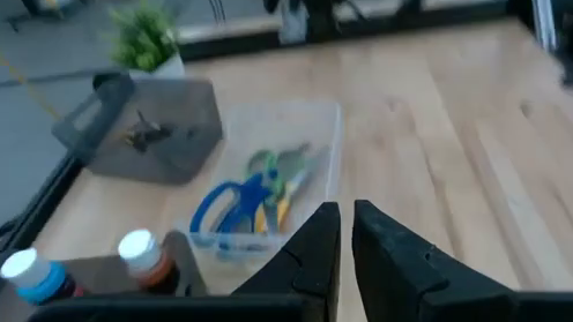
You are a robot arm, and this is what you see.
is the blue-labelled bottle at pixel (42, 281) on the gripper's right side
no

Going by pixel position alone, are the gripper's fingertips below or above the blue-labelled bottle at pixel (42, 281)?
above

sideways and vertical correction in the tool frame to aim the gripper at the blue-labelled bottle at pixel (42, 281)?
9.1 in left; 6.0 in down

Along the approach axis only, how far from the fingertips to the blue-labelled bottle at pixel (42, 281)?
roughly 6.0 in

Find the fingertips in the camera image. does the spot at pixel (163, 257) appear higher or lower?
lower

